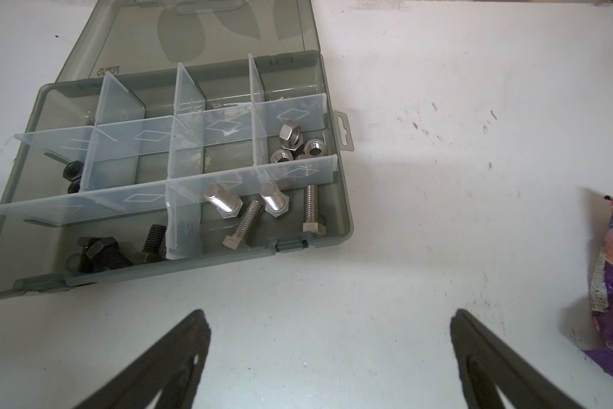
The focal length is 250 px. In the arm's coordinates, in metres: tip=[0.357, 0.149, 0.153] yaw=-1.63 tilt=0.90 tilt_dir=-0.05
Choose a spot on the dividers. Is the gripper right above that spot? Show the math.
Dividers: pixel (183, 92)
Going straight down, the gripper lands at: (329, 318)
Offset right in the image ≈ -0.151 m
Offset up in the image ≈ 0.193 m
Image right, in the arm's axes = (cos(yaw), sin(yaw)) = (cos(-1.63), sin(-1.63)) = (-0.059, -0.998)
Image up, in the arm's axes = (-sin(yaw), cos(yaw)) = (0.998, -0.059)
Move = offset right · image right + offset up · image up = -0.151 · (-0.059, -0.998) + 0.193 · (0.998, -0.059) = (0.202, 0.139) m
New position = tip + move = (0.357, 0.149) + (0.202, 0.139) = (0.559, 0.288) m
Distance to move = √(0.202² + 0.139²) = 0.245 m
Lined up (within 0.02 m)? 0.245 ≥ 0.02, so no
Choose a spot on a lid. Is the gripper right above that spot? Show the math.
Lid: pixel (236, 27)
Going straight down, the gripper lands at: (329, 318)
Offset right in the image ≈ -0.137 m
Offset up in the image ≈ 0.355 m
Image right, in the arm's axes = (cos(yaw), sin(yaw)) = (cos(-1.63), sin(-1.63)) = (-0.059, -0.998)
Image up, in the arm's axes = (-sin(yaw), cos(yaw)) = (0.998, -0.059)
Move = offset right · image right + offset up · image up = -0.137 · (-0.059, -0.998) + 0.355 · (0.998, -0.059) = (0.362, 0.116) m
New position = tip + move = (0.357, 0.149) + (0.362, 0.116) = (0.719, 0.265) m
Distance to move = √(0.362² + 0.116²) = 0.380 m
Lined up (within 0.02 m)? 0.380 ≥ 0.02, so no
